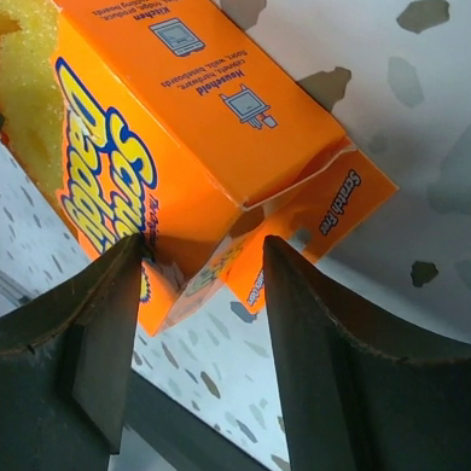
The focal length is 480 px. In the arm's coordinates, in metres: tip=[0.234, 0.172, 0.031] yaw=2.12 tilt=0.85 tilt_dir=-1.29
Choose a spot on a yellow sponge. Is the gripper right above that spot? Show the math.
Yellow sponge: pixel (16, 18)
Spot straight below the gripper: (202, 246)
Gap right in the picture ≈ -0.056 m
Gap up in the picture ≈ 0.062 m
Picture right, in the arm's axes = (cos(yaw), sin(yaw)) = (cos(2.12), sin(2.12)) = (-0.522, 0.853)
Picture up, in the arm's axes = (-sin(yaw), cos(yaw)) = (-0.853, -0.522)
Move = gap right × picture right + gap up × picture up = -0.056 × (-0.522, 0.853) + 0.062 × (-0.853, -0.522) = (-0.024, -0.080) m
Target = tip + move = (0.234, 0.172) + (-0.024, -0.080) = (0.210, 0.092) m
Distance to move = √((-0.024)² + (-0.080)²) = 0.084 m
Lined up (within 0.02 m)? 0.084 ≥ 0.02, so no
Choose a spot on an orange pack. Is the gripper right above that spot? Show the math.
Orange pack: pixel (192, 137)
Spot straight below the gripper: (202, 246)
Gap right in the picture ≈ 0.010 m, ignoring height (the point only appears left of the landing spot because of the viewpoint)
Gap up in the picture ≈ 0.051 m
Picture right, in the arm's axes = (cos(yaw), sin(yaw)) = (cos(2.12), sin(2.12)) = (-0.522, 0.853)
Picture up, in the arm's axes = (-sin(yaw), cos(yaw)) = (-0.853, -0.522)
Move = gap right × picture right + gap up × picture up = 0.010 × (-0.522, 0.853) + 0.051 × (-0.853, -0.522) = (-0.049, -0.018) m
Target = tip + move = (0.234, 0.172) + (-0.049, -0.018) = (0.185, 0.154) m
Distance to move = √((-0.049)² + (-0.018)²) = 0.052 m
Lined up (within 0.02 m)? 0.052 ≥ 0.02, so no
